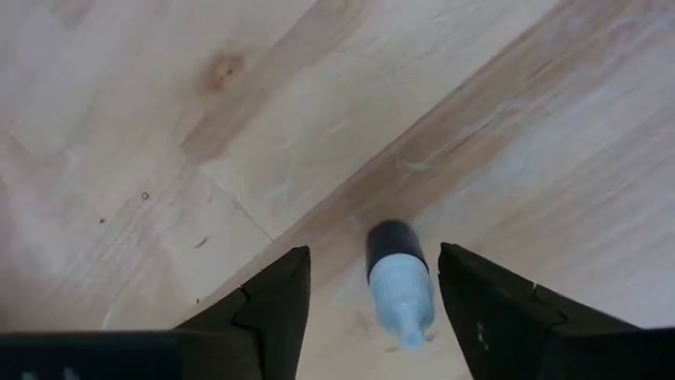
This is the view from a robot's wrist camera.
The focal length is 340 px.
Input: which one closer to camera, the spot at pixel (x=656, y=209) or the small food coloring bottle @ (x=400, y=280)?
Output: That would be the small food coloring bottle @ (x=400, y=280).
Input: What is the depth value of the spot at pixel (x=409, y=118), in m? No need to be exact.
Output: Somewhere near 0.12 meters.
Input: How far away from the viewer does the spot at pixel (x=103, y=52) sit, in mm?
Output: Approximately 112 millimeters.
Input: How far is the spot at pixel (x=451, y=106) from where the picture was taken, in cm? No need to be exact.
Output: I'd say 11 centimeters.
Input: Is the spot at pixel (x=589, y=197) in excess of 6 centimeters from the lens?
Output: yep
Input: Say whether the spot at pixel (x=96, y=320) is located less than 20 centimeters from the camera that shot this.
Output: yep
